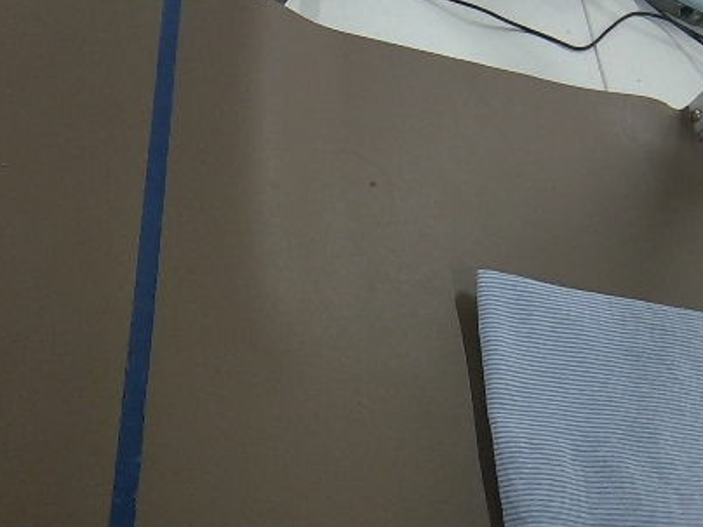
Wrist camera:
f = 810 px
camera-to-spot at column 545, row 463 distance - 397 mm
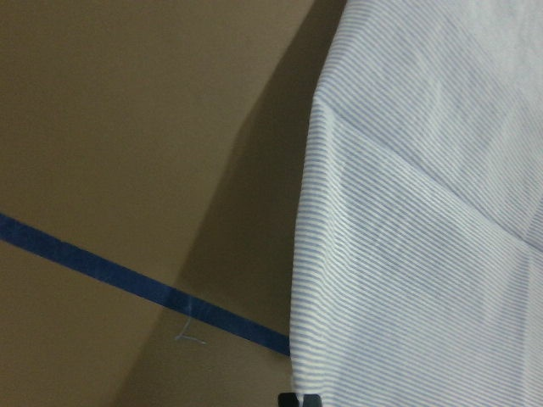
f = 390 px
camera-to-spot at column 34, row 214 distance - 161 mm
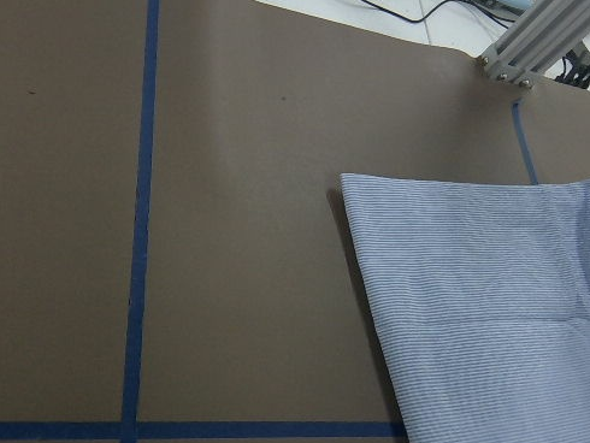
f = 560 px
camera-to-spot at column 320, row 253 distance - 443 mm
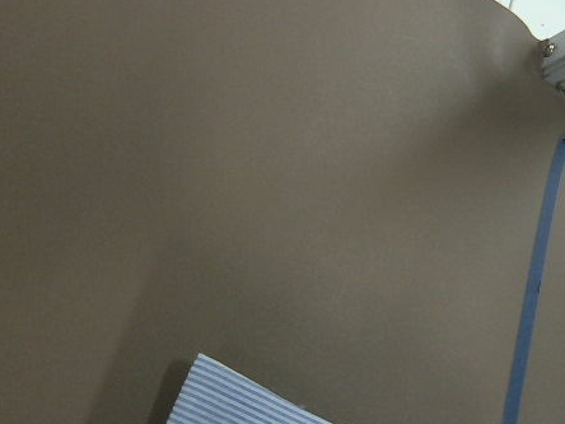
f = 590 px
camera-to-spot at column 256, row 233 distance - 267 mm
